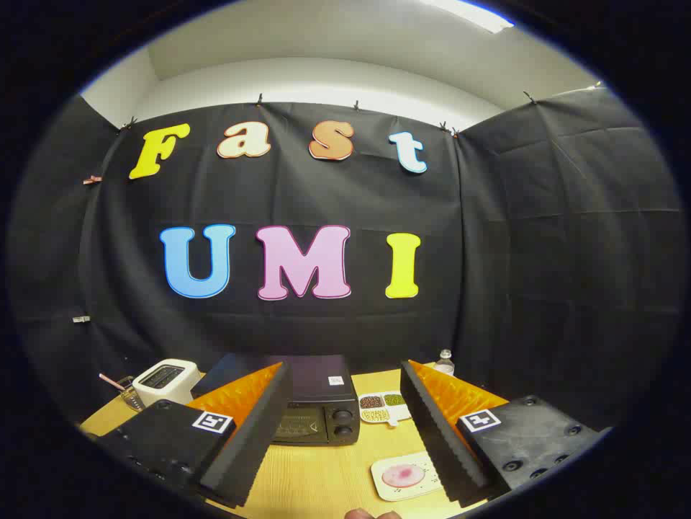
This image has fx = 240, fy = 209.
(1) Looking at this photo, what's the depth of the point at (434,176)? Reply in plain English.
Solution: The point at (434,176) appears at a camera distance of 110.3 cm.
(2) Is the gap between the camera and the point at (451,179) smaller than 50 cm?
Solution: No.
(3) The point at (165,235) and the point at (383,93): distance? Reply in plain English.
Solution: In the real scene, the point at (165,235) and the point at (383,93) are separated by 145.4 cm, point to point.
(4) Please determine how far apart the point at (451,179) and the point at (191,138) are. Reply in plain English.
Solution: distance from the point at (451,179) to the point at (191,138) is roughly 134.3 cm
